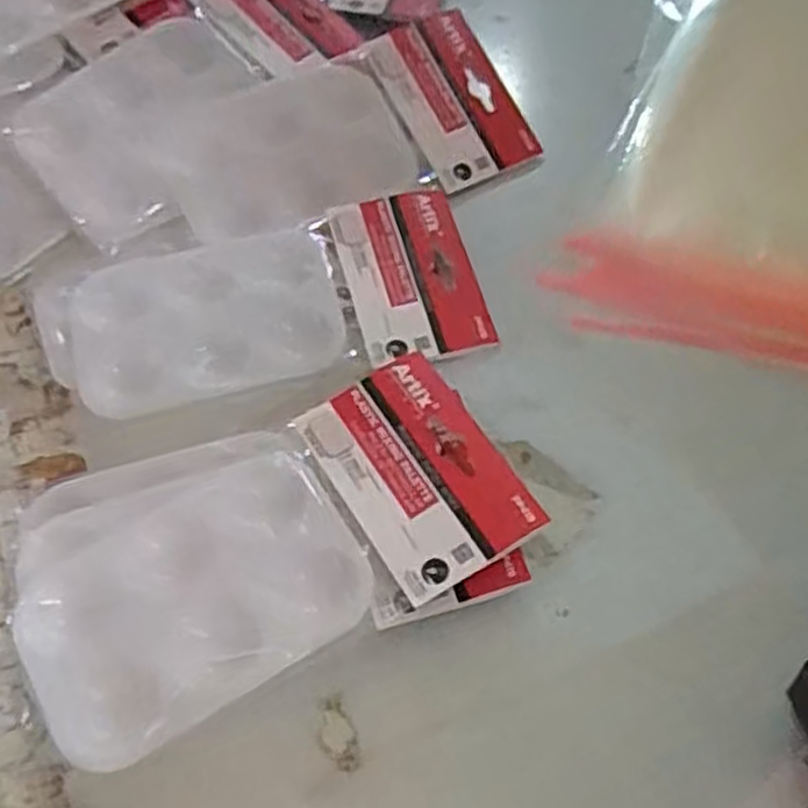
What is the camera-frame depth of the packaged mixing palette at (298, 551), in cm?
34.1
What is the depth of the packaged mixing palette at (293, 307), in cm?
42.3
